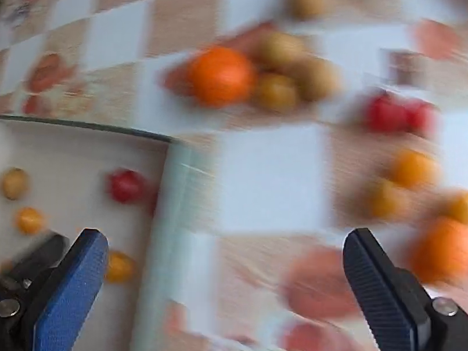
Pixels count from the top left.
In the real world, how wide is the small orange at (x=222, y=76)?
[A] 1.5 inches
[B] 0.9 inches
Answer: A
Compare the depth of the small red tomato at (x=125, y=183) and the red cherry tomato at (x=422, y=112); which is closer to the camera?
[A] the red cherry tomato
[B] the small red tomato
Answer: A
